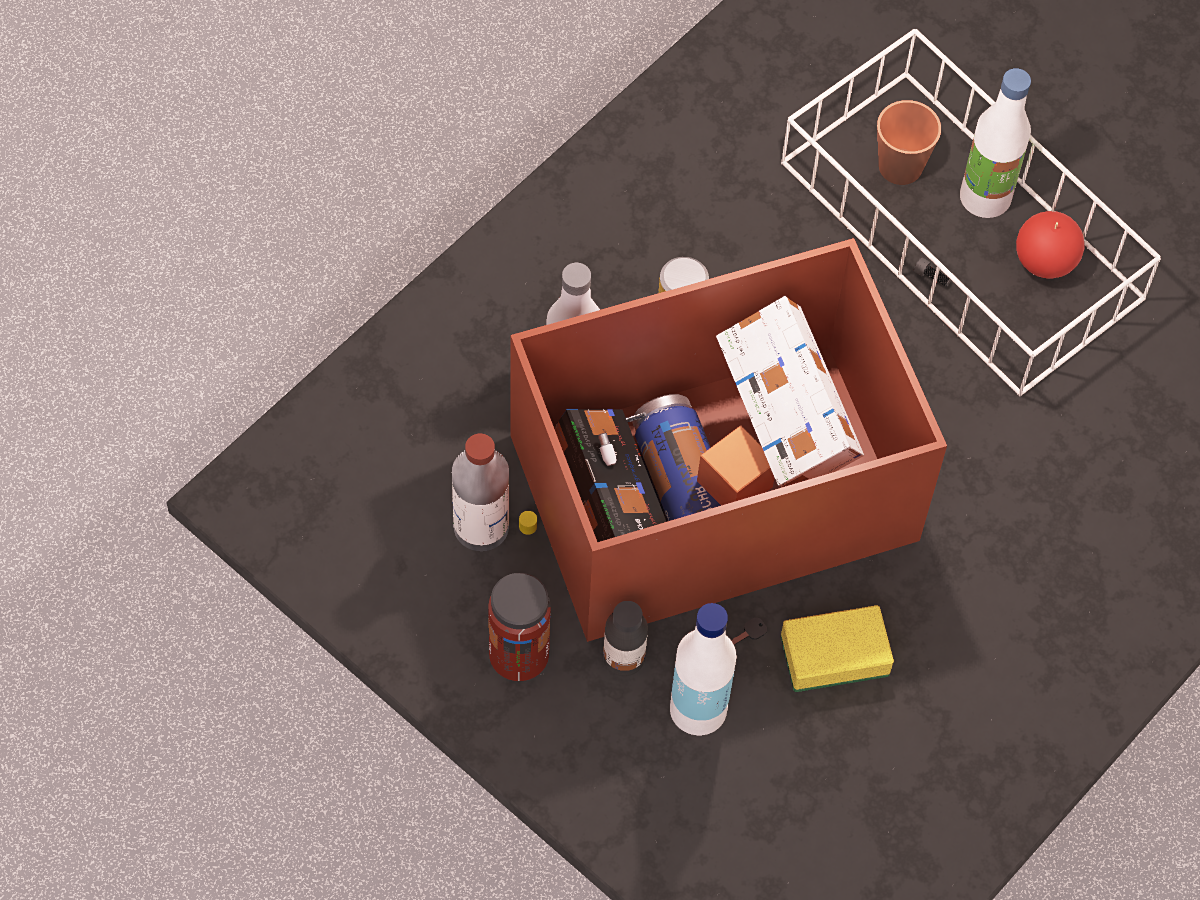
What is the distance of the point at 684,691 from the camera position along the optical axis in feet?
9.607

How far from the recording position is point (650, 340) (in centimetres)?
307.1

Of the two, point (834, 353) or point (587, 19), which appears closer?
point (834, 353)

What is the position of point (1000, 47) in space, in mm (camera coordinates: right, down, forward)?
(476, -478, 3432)

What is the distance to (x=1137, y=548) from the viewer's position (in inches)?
123.14

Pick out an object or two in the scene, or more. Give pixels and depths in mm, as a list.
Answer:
- cup [906, 140]: 3344 mm
- bolt [930, 271]: 3268 mm

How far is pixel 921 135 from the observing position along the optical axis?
3.325 metres

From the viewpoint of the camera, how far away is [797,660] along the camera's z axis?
3.013 metres

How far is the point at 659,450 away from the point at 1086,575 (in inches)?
18.88

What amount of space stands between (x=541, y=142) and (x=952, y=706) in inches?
64.23

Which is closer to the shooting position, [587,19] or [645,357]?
[645,357]

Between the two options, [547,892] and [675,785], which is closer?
[675,785]

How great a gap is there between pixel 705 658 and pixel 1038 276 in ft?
2.267

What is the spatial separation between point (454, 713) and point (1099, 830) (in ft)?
4.106

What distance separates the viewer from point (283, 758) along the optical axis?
393.5cm

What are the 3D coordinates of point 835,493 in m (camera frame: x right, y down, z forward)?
(0.239, 0.044, 2.939)

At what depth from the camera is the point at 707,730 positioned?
3.003 meters

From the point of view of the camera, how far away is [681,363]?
314.0cm
